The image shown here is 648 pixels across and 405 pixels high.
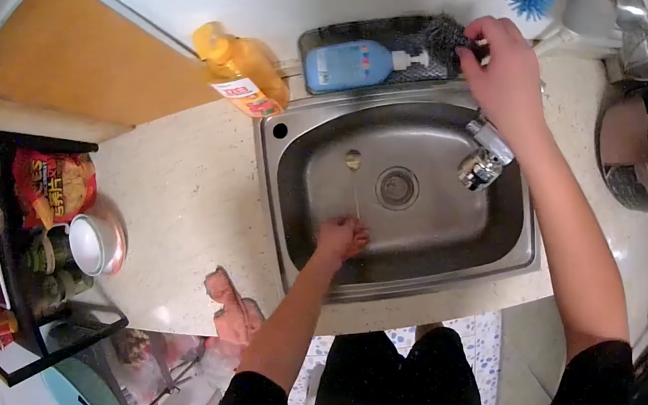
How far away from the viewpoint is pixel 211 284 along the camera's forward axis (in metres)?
0.627

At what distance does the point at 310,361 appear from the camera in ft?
4.744

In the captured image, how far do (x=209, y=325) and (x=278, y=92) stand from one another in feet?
1.745

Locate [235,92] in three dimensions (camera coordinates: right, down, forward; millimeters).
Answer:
(-143, -172, 456)

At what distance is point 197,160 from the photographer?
2.104 ft

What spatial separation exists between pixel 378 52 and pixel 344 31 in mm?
60

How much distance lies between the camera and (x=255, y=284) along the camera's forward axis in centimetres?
62.4

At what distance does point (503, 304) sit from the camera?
1.817 feet

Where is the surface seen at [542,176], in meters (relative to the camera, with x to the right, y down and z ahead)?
(0.209, -0.023, 0.244)

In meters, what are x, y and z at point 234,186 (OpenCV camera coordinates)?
(-0.185, -0.031, 0.619)

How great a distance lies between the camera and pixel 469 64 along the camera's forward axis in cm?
28.3

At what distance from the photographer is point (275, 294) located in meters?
0.616

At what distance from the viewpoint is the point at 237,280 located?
63.3cm

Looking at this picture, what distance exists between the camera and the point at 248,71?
465 millimetres
